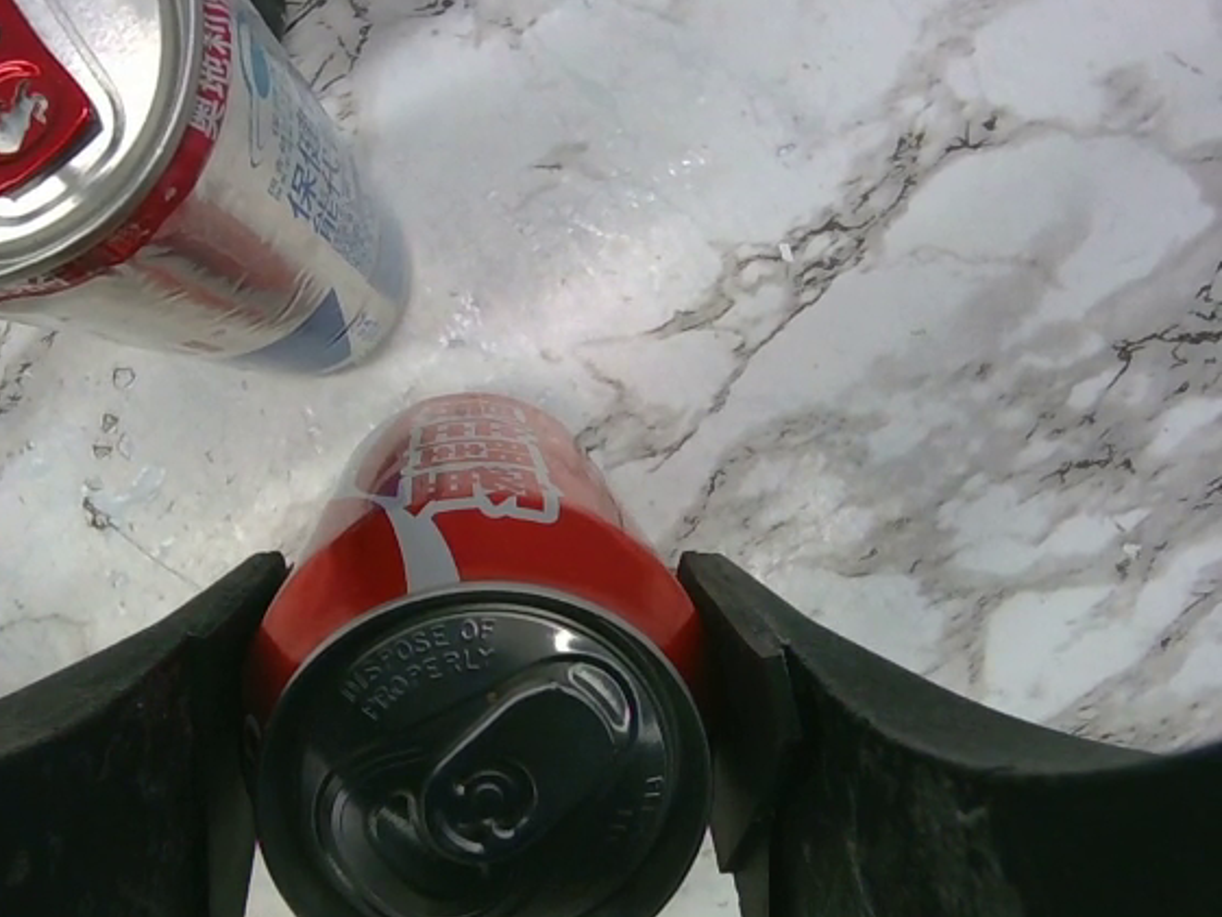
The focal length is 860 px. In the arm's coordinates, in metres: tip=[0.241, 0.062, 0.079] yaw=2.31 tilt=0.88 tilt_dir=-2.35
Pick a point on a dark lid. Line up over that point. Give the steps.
Dark lid: at (482, 778)
Spot straight below the gripper: (489, 570)
Error right in the picture ≈ 0.004 m
Error up in the picture ≈ -0.017 m
Picture right, in the arm's axes = (cos(yaw), sin(yaw)) = (cos(2.31), sin(2.31)) = (-0.674, 0.739)
Picture up, in the arm's axes = (-sin(yaw), cos(yaw)) = (-0.739, -0.674)
Move = error right × picture right + error up × picture up = 0.004 × (-0.674, 0.739) + (-0.017) × (-0.739, -0.674) = (0.010, 0.014) m
Target = tip + move = (0.241, 0.062) + (0.010, 0.014) = (0.251, 0.076) m
Length of the move = √(0.010² + 0.014²) = 0.017 m
Already lined up (within 0.02 m)? 0.017 < 0.02, so yes
